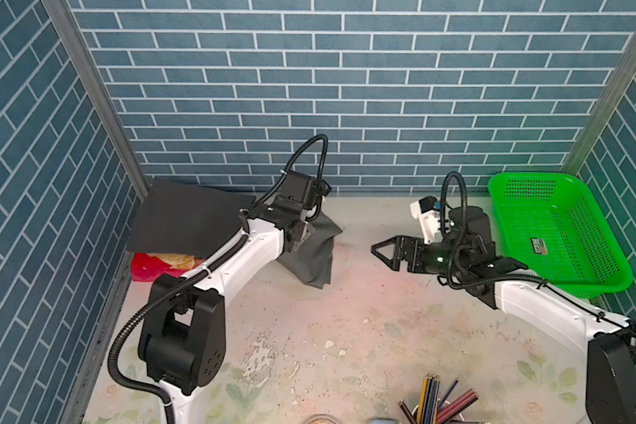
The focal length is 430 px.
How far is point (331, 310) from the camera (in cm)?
100.4
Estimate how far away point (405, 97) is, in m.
1.02
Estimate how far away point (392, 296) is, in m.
1.03
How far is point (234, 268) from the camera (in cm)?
58.0
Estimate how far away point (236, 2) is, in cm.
86.3
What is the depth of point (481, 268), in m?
0.69
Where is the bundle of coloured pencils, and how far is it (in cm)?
(435, 421), 76.0 cm
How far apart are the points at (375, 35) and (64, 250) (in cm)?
79.5
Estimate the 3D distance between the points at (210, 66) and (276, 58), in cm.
15.0
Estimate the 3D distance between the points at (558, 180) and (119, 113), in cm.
115.7
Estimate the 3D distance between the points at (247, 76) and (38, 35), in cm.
40.4
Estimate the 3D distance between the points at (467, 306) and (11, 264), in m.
0.92
